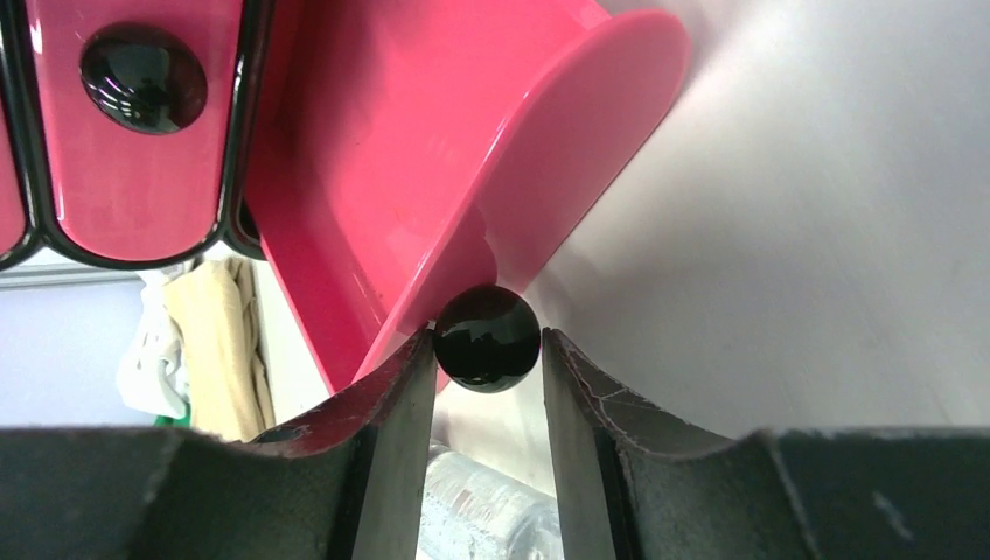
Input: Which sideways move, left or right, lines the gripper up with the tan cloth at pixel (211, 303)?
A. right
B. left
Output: B
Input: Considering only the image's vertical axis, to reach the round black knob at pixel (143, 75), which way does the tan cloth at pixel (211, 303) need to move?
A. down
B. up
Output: B
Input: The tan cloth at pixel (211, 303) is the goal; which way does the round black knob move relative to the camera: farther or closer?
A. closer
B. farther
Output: B
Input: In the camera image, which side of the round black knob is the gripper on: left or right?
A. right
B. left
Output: A
